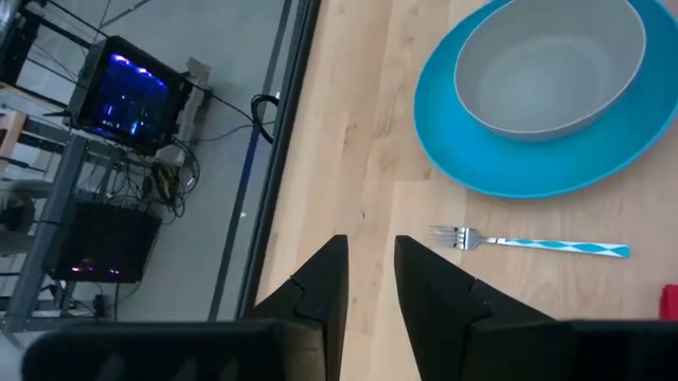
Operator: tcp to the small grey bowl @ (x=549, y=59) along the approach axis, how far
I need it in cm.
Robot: About 30.3 centimetres.
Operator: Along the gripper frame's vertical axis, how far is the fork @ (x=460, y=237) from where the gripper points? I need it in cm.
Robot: Down 12.1 centimetres.
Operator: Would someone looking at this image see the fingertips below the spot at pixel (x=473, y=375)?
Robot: No.
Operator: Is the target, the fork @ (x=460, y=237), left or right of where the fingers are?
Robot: Right.
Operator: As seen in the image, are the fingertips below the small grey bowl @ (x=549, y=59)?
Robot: Yes.
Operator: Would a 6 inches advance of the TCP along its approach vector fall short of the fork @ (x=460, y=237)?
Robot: Yes.
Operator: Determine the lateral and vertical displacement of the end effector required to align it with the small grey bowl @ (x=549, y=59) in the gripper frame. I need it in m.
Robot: Right 0.216 metres / up 0.067 metres.
